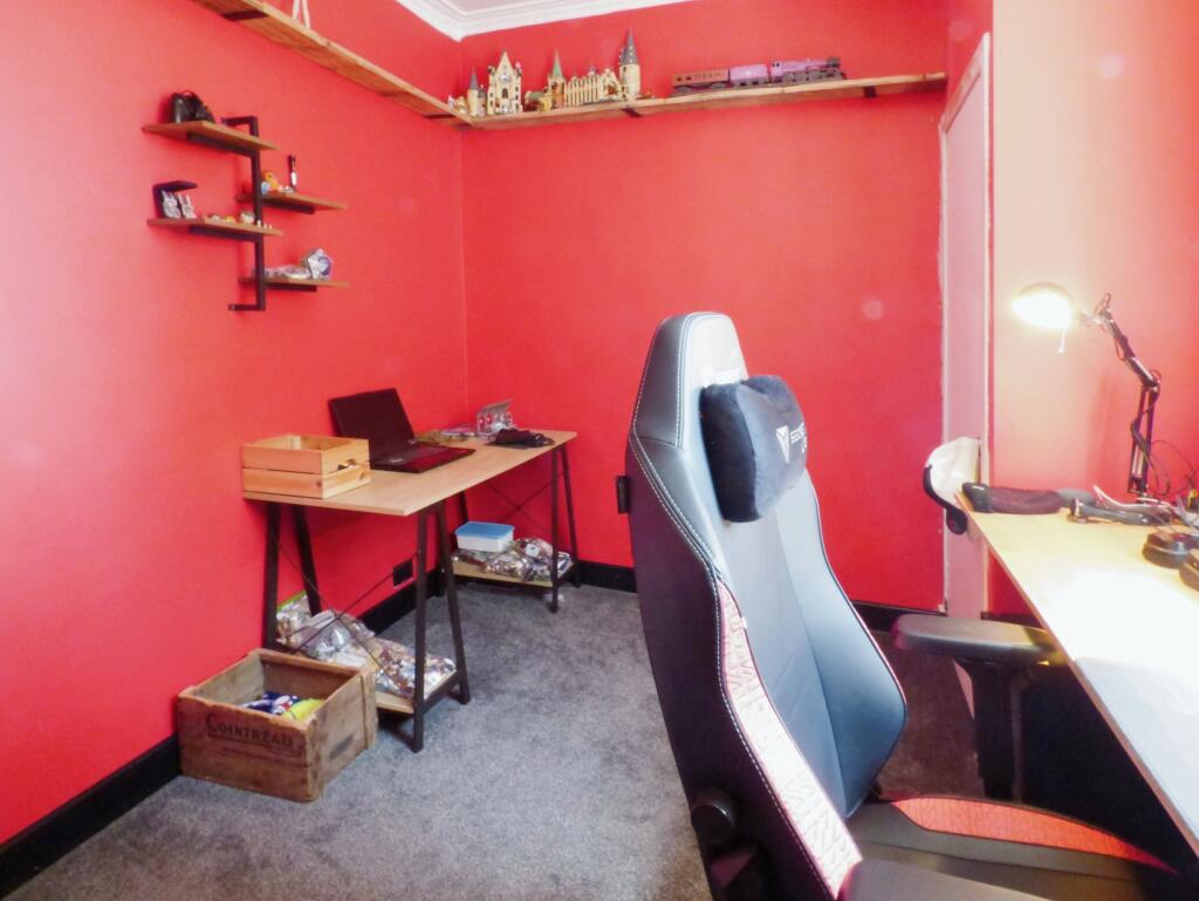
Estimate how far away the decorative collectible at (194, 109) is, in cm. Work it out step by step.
Edge pixels: (167, 113), (213, 114)
True size: about 12.7 cm
Size in pixels = sqrt((213 - 167)^2 + (114 - 113)^2) = 46 px
Focal length: about 690 px
Distance = focal length * true size / size in pixels = 690 * 12.7 / 46 = 190.5 cm
